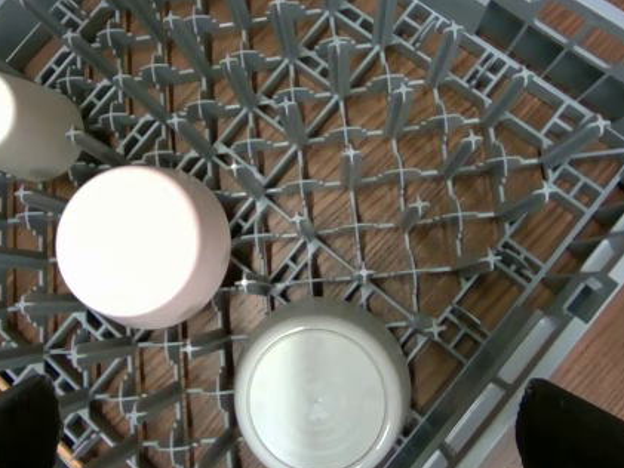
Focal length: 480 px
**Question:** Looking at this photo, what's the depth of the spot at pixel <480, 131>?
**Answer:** about 37.7cm

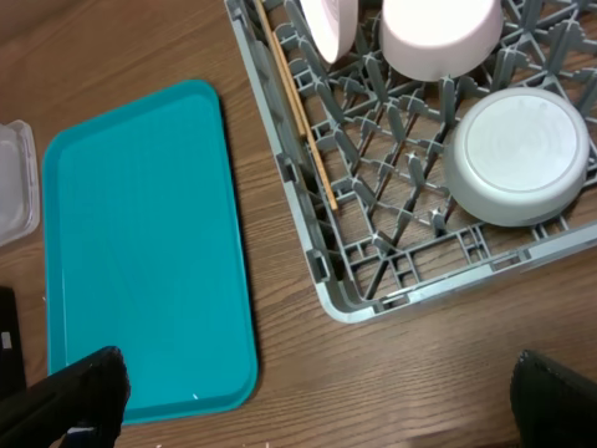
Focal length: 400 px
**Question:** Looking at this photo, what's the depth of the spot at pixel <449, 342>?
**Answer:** about 38.5cm

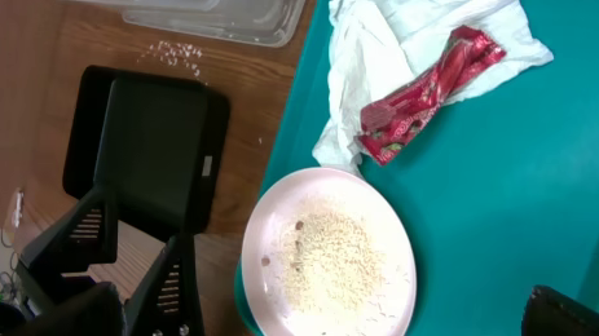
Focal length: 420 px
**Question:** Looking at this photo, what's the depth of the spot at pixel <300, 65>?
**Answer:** about 41.6cm

